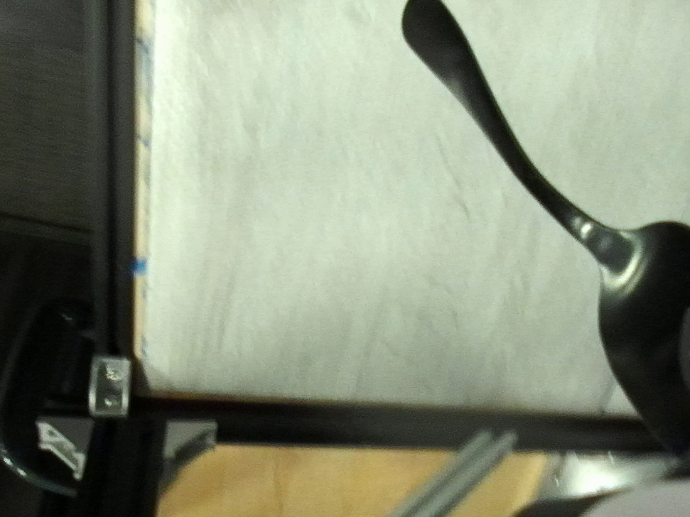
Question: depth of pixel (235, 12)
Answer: 36.5 cm

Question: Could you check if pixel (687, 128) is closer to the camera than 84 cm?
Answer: yes

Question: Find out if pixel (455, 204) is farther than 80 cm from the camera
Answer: no

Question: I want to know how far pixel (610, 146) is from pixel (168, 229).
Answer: 24.3 cm

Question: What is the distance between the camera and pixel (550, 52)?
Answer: 38.5 cm

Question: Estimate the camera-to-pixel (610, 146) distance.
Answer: 41.5 cm

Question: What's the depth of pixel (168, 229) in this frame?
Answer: 42.1 cm

